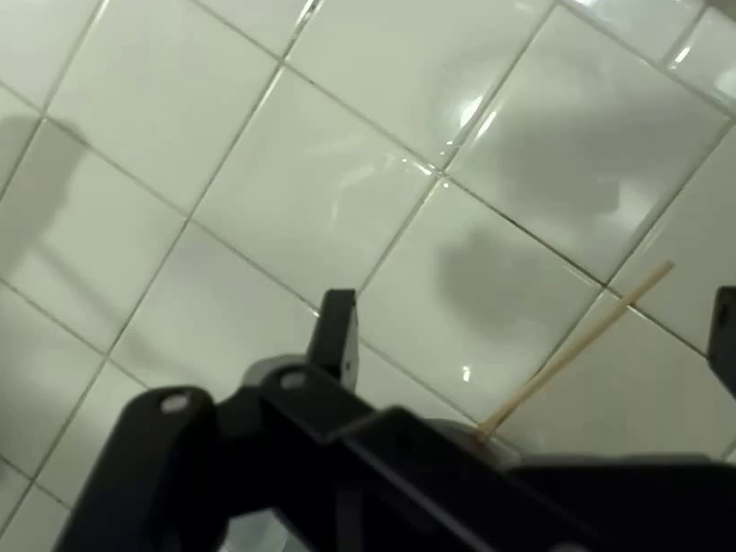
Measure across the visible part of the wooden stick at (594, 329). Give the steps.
Real span ≈ 14.9 cm
Endpoints: (476, 438), (669, 261)
Span in pixels = √((669 − 476)² + (438 − 261)²) = 262 px
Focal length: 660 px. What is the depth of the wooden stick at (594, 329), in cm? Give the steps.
Depth = focal length × real span ÷ span in pixels = 660 × 14.9 ÷ 262 = 37.5 cm
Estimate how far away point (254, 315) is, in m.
0.40
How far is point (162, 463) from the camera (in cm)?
9.3
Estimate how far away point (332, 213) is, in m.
0.39
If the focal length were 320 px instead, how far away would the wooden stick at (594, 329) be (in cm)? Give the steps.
Depth = focal length × real span ÷ span in pixels = 320 × 14.9 ÷ 262 = 18.2 cm
